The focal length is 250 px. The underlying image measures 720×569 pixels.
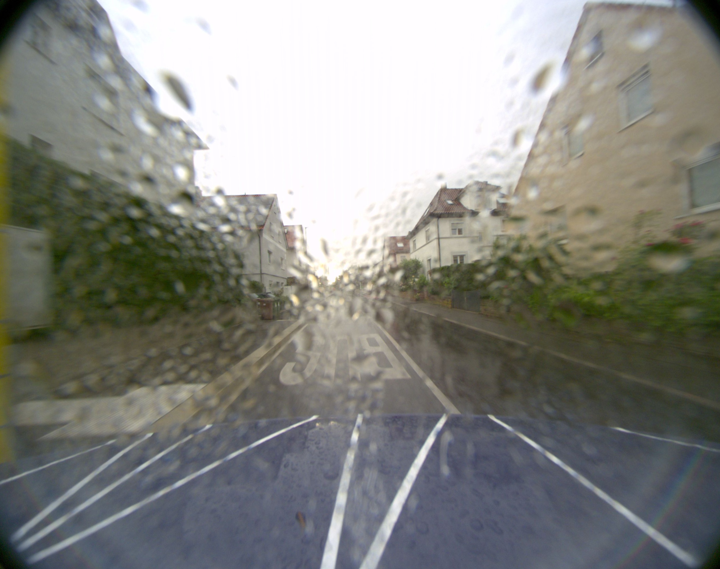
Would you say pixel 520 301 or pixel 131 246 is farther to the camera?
pixel 520 301

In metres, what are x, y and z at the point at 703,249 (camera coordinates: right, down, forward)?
(7.44, -0.83, 5.49)

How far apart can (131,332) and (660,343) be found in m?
10.1

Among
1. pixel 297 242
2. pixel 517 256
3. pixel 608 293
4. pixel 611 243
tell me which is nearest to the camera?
pixel 608 293

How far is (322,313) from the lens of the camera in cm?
1601

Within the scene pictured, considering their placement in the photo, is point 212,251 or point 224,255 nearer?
point 212,251

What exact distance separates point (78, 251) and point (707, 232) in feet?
39.0

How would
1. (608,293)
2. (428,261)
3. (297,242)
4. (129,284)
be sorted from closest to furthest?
(129,284) → (608,293) → (428,261) → (297,242)

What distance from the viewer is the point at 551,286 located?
24.7 ft

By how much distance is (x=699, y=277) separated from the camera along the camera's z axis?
14.5 feet

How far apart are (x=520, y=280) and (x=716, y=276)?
435 cm

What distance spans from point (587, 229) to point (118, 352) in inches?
498

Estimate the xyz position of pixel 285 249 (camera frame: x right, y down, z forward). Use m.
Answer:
(-8.41, -4.19, 28.13)

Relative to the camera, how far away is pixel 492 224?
22.3 m

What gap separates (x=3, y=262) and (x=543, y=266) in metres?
10.5

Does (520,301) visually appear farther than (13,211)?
Yes

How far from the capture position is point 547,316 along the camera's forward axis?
712cm

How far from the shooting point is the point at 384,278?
153 ft

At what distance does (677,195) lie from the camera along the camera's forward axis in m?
5.98

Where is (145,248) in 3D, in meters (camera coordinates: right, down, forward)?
(-4.35, -0.78, 5.08)

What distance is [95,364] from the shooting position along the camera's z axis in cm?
431

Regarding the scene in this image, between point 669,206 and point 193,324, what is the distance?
1249 cm

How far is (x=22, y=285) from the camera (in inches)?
82.3
